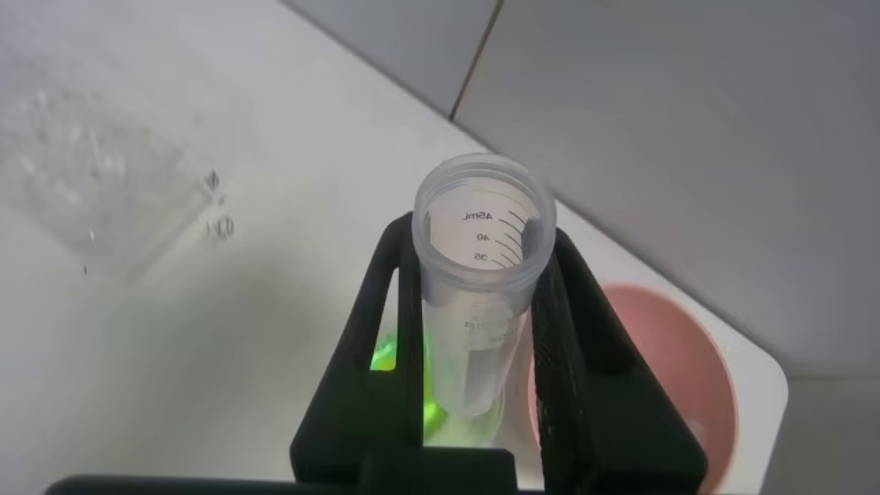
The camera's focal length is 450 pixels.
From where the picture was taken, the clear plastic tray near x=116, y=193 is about 32.0 centimetres away.
